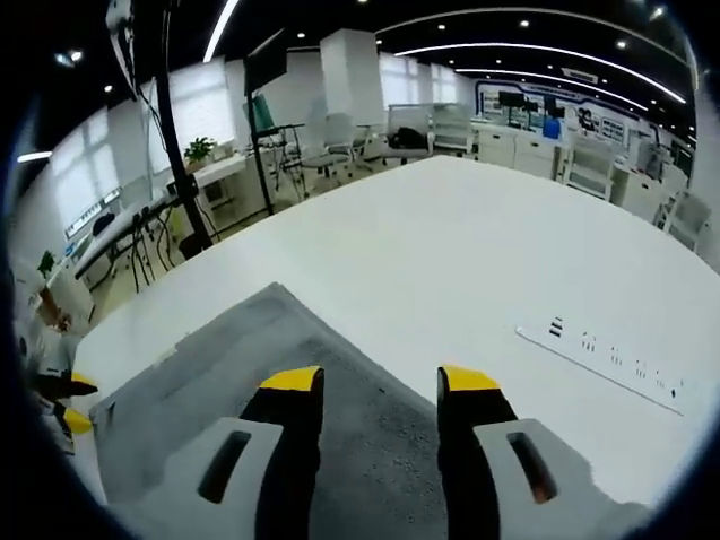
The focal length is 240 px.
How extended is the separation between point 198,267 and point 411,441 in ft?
1.274

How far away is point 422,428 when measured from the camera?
13.0 centimetres

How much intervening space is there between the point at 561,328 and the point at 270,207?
1.773m

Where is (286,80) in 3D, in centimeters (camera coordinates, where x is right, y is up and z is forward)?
(-140.4, 341.5, 320.5)

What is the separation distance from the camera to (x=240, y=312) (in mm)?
241

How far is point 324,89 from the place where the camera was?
3320 millimetres

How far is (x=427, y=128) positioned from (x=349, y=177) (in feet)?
4.345

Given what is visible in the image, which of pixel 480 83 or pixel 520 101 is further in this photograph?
pixel 480 83

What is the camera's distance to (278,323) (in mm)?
223

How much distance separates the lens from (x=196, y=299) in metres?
0.269

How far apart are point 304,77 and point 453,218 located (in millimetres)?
4776

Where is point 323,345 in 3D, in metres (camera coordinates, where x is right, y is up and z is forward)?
(-0.031, -0.065, 0.198)

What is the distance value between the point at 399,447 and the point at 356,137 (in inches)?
137.97

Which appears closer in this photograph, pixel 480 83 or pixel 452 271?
pixel 452 271

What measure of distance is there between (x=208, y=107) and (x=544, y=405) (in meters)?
4.718

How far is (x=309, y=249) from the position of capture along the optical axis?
1.086 feet

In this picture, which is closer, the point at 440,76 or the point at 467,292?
the point at 467,292

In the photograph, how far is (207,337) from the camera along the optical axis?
0.701 ft

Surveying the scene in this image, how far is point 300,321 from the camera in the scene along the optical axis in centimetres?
22.3

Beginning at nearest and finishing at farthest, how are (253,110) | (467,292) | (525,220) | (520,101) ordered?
(467,292)
(525,220)
(253,110)
(520,101)

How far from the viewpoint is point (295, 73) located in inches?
126.77

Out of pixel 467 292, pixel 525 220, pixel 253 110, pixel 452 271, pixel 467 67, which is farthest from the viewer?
pixel 467 67

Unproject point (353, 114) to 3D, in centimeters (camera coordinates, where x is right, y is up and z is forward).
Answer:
(-14.3, 252.8, 332.6)
